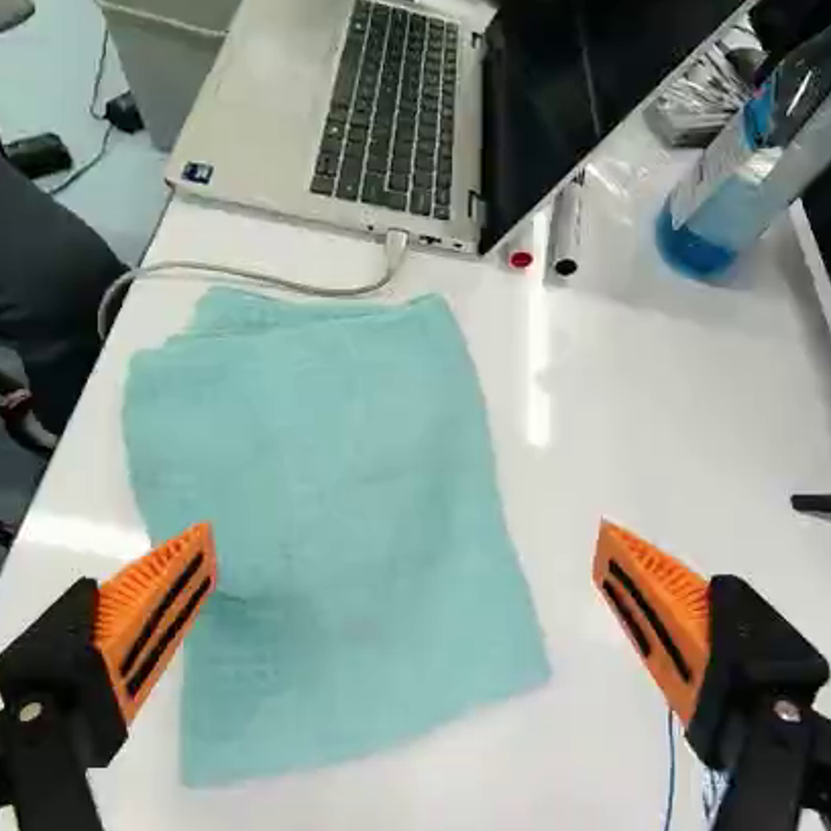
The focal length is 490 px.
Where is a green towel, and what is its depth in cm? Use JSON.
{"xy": [328, 493], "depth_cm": 24.0}
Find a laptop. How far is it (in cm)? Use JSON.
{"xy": [390, 115], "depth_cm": 39.7}
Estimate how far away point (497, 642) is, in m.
0.244
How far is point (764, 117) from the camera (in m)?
0.321
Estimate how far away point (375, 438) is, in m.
0.263
